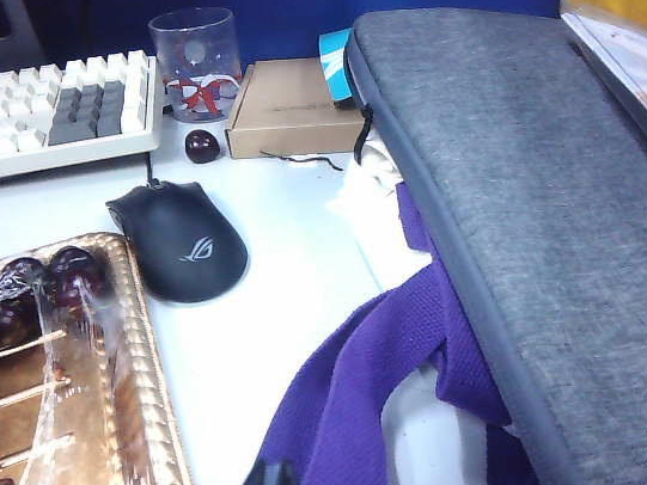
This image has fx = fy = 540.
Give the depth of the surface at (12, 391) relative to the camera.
about 267 mm
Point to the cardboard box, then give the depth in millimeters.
(292, 108), 466 mm
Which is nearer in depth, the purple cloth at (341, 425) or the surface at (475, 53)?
the purple cloth at (341, 425)
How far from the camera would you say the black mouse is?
about 317 mm
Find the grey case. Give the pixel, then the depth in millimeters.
(507, 197), 220 mm
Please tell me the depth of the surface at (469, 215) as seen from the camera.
about 214 mm
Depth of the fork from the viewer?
no fork in this image
